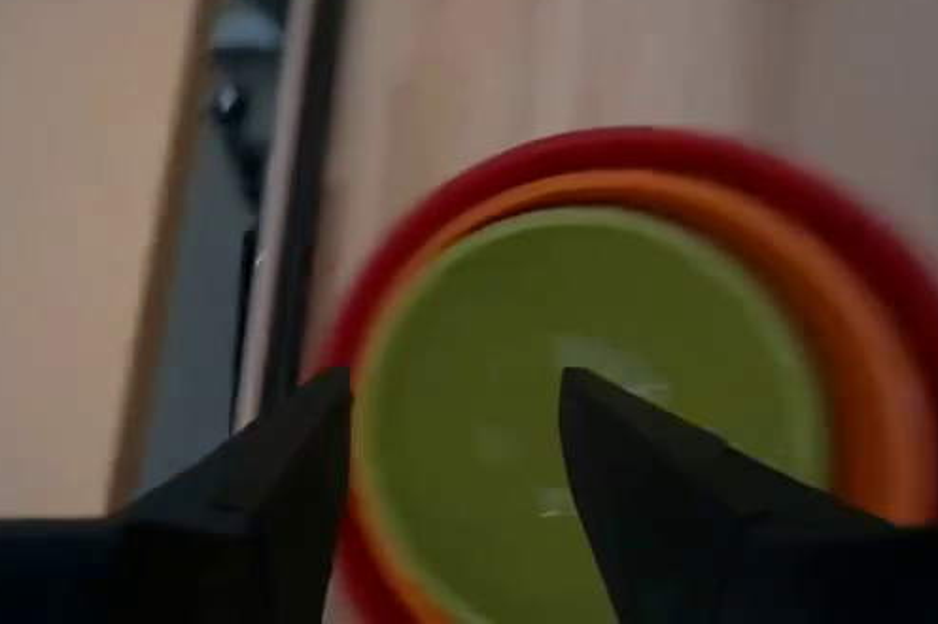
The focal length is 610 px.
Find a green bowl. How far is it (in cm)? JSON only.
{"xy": [581, 286], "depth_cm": 28.4}
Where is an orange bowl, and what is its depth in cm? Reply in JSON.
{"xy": [884, 435], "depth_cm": 22.2}
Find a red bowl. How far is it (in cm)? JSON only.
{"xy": [719, 159], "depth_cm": 24.2}
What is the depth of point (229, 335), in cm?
40.6
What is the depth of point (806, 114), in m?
0.326
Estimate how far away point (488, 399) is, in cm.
30.2
